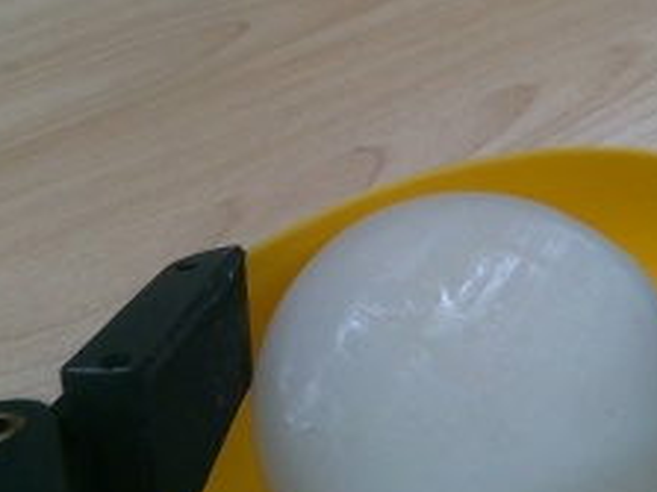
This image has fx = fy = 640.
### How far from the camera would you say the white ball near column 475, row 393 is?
I'd estimate 6.8 cm.

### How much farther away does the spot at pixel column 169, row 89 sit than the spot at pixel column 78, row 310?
That's about 2.9 cm.

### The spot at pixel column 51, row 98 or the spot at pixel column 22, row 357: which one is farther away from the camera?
The spot at pixel column 51, row 98 sits farther back.

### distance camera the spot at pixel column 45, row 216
Roughly 18.2 cm.

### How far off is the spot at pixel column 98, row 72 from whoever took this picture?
It's about 20.3 cm away.

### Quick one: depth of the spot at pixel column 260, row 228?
Around 17.3 cm.

